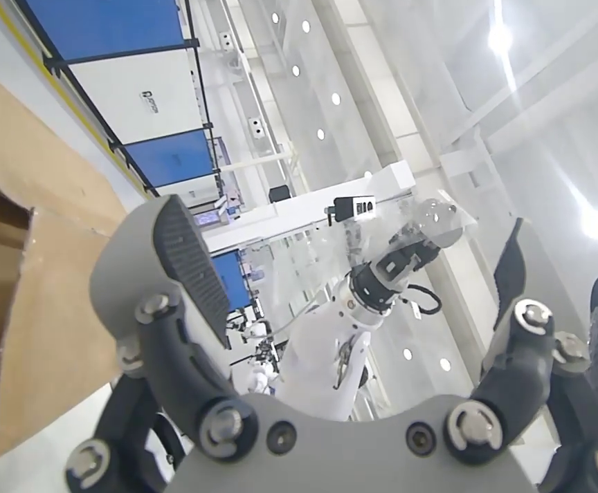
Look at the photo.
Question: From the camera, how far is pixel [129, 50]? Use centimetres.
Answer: ~270 centimetres

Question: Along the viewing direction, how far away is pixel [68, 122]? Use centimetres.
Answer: ~283 centimetres

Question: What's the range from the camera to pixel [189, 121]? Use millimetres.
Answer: ~3928 millimetres

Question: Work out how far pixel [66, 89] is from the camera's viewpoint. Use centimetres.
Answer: ~287 centimetres

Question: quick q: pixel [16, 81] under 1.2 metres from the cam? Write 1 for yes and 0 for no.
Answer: 0

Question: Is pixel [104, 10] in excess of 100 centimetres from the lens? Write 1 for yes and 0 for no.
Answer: 1

